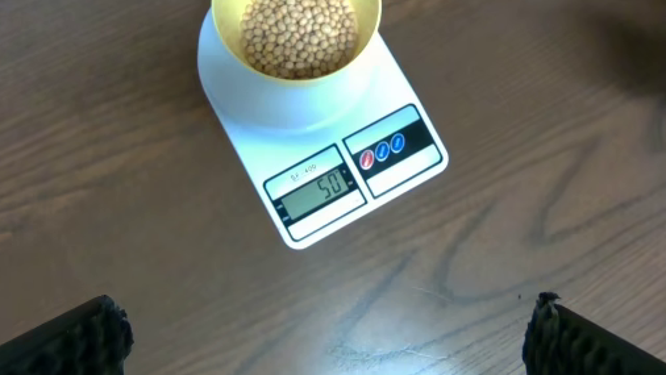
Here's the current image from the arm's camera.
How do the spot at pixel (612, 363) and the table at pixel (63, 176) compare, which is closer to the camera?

the spot at pixel (612, 363)

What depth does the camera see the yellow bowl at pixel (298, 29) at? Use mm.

324 mm

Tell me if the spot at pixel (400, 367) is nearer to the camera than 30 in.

yes

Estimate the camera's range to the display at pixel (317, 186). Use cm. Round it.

34 cm

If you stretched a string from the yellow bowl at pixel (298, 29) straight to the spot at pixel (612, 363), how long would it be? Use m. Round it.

0.30 m

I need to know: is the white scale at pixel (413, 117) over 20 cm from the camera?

yes

